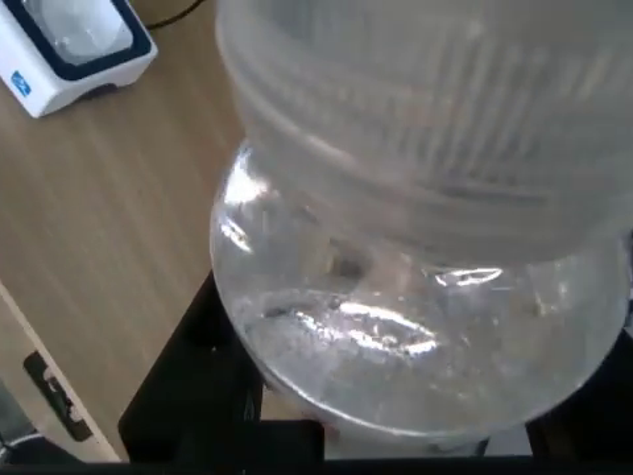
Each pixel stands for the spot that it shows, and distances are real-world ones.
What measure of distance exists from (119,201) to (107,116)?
87 mm

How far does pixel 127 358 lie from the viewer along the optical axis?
42.8 cm

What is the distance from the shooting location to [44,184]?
39.7cm

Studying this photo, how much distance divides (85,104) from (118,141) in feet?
0.146

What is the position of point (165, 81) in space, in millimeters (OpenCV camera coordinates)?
(-169, -176, 482)

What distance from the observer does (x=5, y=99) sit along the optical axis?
1.269ft

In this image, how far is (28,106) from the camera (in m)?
0.385

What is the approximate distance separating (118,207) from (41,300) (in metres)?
0.108

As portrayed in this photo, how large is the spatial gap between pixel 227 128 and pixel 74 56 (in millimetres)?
189

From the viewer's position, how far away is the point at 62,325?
0.396m

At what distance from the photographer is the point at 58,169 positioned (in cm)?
40.5

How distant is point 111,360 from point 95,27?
12.17 inches

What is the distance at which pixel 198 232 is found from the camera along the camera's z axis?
49.1cm

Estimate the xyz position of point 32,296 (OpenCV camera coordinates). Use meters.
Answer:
(-0.251, 0.052, 0.384)

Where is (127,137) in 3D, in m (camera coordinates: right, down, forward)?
(-0.196, -0.104, 0.448)

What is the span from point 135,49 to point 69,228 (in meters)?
0.178

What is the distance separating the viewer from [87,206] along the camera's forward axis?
417 millimetres

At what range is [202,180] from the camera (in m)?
0.501
